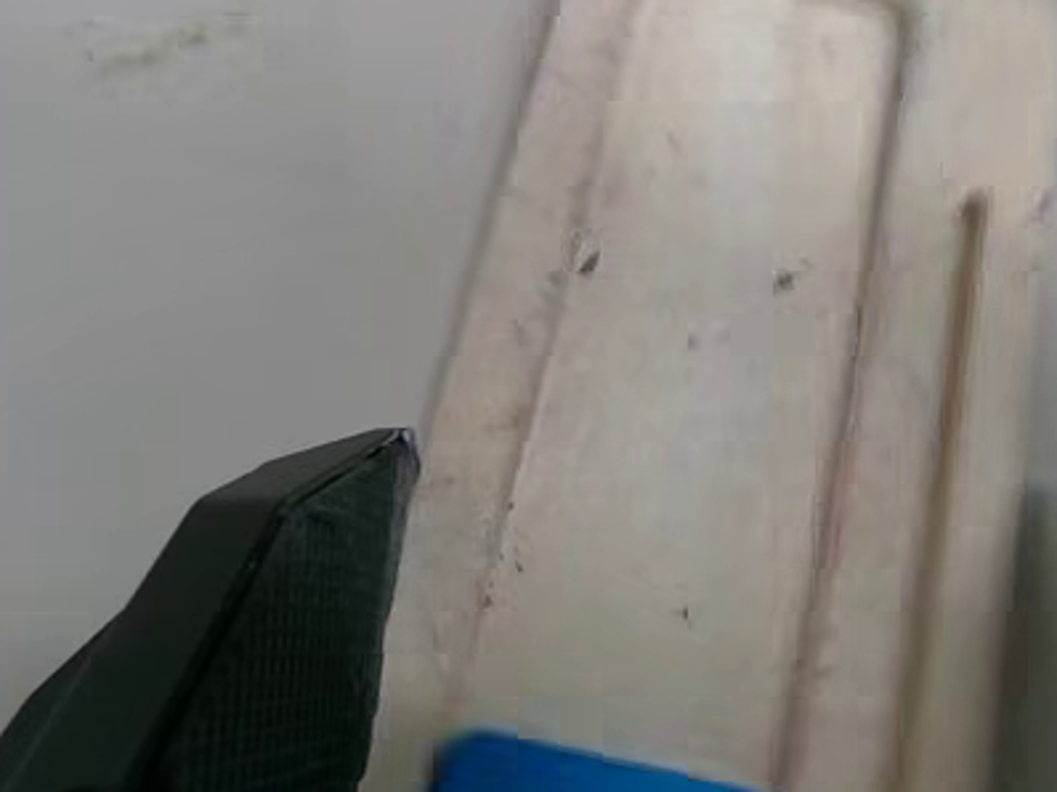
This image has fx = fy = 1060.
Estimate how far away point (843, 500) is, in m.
0.11
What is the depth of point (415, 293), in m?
0.12
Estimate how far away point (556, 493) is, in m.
0.11
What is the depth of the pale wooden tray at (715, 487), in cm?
11.3
